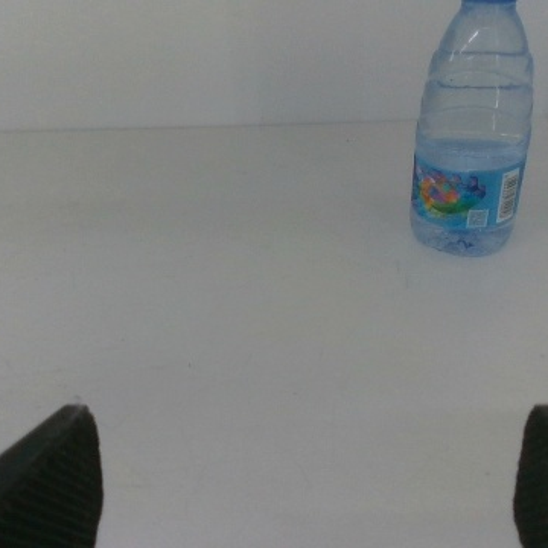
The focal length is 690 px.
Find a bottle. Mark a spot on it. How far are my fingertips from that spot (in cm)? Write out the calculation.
Where the fingertips would meet: pixel (310, 456), depth: about 11.9 cm
Bottle: pixel (477, 101), depth: about 38.5 cm
Forward = object depth - fingertip depth = 38.5 - 11.9 = 26.6 cm
Right of the fingertips: about 10.7 cm
Down from the fingertips: about -12.7 cm
Straight-line distance = sqrt(forward^2 + right^2 + down^2) = sqrt(26.6^2 + 10.7^2 + (-12.7)^2) = 31.4 cm
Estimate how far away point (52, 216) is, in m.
0.499
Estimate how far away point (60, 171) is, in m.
0.556
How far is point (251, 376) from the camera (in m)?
0.359
